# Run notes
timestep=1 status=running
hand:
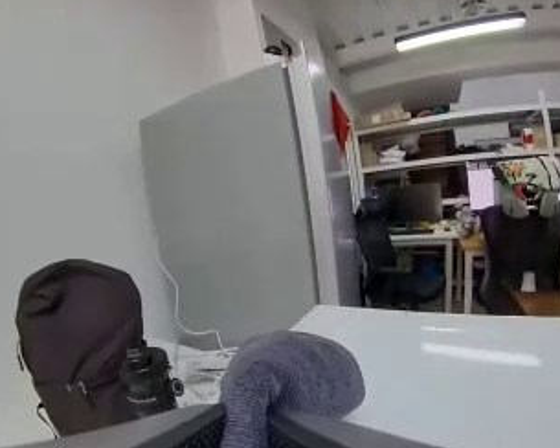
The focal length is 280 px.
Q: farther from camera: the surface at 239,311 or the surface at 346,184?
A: The surface at 346,184
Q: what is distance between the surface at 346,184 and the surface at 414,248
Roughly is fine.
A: 76 in
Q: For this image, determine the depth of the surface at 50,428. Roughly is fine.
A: 15 in
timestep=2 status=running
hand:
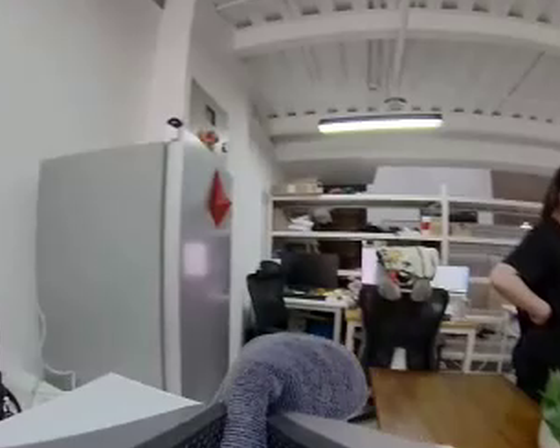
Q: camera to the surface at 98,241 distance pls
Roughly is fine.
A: 26 in
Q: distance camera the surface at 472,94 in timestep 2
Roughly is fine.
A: 104 in
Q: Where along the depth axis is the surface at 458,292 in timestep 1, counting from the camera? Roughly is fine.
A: 93 in
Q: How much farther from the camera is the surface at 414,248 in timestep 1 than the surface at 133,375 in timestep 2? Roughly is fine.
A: 74 in
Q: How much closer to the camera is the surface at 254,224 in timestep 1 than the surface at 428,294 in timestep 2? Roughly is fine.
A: 28 in
